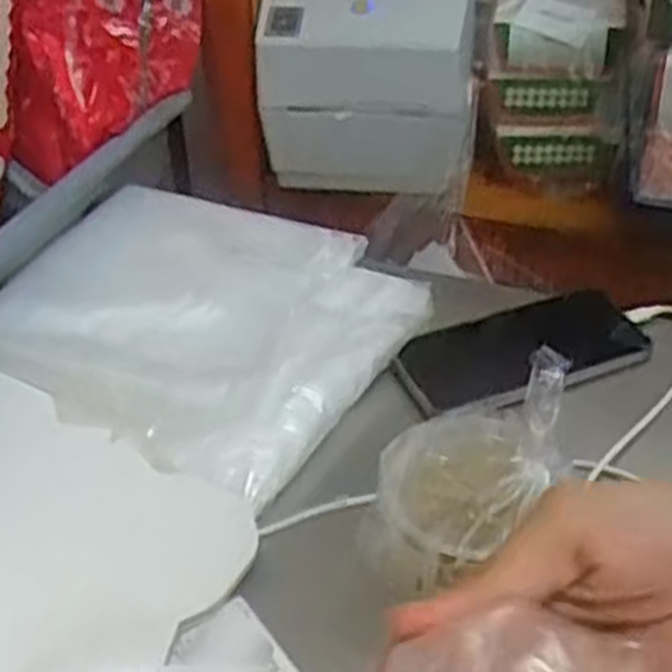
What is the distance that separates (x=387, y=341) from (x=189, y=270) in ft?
0.501

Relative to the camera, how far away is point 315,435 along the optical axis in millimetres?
636

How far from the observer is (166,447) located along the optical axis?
0.616 meters

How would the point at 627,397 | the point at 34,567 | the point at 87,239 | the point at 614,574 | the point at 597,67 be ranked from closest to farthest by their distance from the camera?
the point at 614,574, the point at 34,567, the point at 627,397, the point at 87,239, the point at 597,67

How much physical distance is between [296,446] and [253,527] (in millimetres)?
64

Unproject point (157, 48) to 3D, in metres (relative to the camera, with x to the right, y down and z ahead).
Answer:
(-0.150, -0.241, 0.868)

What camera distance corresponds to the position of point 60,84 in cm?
79.6

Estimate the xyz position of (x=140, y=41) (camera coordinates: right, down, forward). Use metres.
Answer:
(-0.163, -0.246, 0.865)

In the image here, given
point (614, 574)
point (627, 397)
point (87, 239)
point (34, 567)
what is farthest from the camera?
point (87, 239)

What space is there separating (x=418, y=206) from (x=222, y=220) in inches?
8.37

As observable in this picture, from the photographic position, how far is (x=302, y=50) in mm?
862

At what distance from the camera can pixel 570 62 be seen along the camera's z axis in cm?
87.3

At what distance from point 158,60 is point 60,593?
0.483 meters

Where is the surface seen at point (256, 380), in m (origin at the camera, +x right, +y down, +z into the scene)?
(-0.051, 0.029, 0.646)

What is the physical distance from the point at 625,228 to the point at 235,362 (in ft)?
1.221

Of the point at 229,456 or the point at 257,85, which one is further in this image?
the point at 257,85

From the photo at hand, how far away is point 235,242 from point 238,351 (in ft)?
0.395

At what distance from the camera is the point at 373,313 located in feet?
2.344

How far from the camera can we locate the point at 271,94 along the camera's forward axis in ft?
2.937

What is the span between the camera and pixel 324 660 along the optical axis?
1.715 feet

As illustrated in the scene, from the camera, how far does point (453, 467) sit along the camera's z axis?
473 mm

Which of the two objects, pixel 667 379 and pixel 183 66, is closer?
pixel 667 379

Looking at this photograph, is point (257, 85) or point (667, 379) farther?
point (257, 85)
